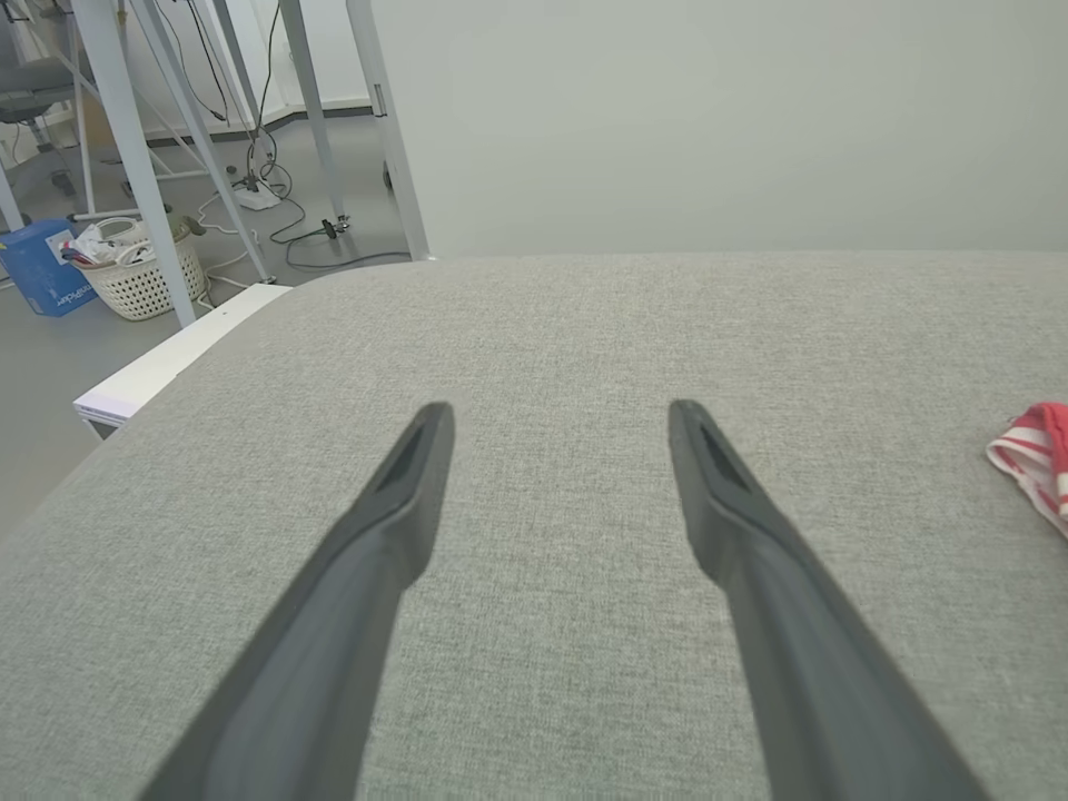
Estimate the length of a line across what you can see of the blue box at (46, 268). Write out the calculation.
True size ≈ 22.5 cm
Edge pixels: (26, 227), (68, 311)
Size in pixels = √((68 − 26)² + (311 − 227)²) = 94 px
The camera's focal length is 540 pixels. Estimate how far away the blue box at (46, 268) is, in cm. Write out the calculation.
Depth = focal length × true size / size in pixels = 540 × 22.5 / 94 = 129.3 cm
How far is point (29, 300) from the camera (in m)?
1.384
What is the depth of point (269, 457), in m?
0.275
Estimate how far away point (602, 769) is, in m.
0.155
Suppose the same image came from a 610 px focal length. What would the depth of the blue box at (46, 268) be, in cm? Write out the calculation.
Depth = focal length × true size / size in pixels = 610 × 22.5 / 94 = 146.0 cm
